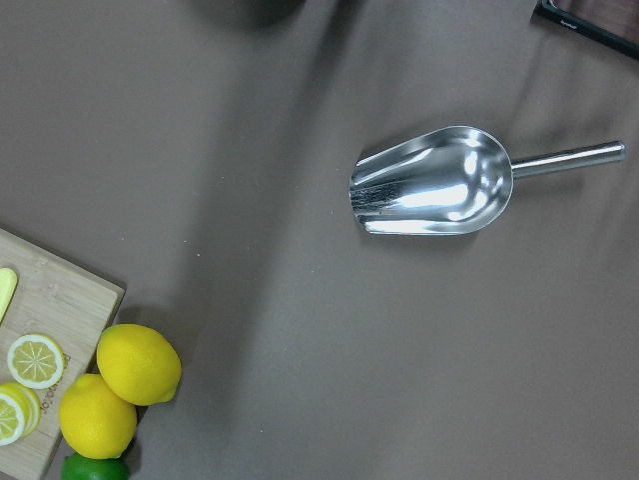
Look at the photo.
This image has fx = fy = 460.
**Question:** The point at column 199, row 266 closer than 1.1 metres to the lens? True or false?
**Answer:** true

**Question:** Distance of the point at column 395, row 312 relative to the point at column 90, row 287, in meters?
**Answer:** 0.310 metres

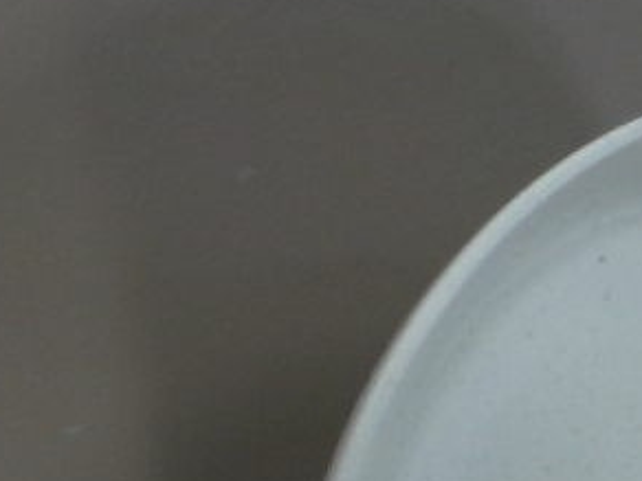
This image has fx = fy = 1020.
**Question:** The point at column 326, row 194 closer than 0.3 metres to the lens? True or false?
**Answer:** true

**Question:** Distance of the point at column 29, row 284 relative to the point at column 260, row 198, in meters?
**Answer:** 0.052 metres

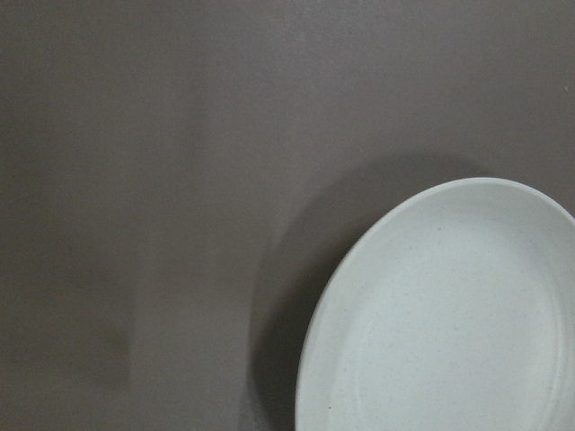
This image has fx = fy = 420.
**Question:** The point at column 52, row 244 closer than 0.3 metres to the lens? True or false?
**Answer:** true

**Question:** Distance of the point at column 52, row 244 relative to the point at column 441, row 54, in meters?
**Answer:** 0.213 metres

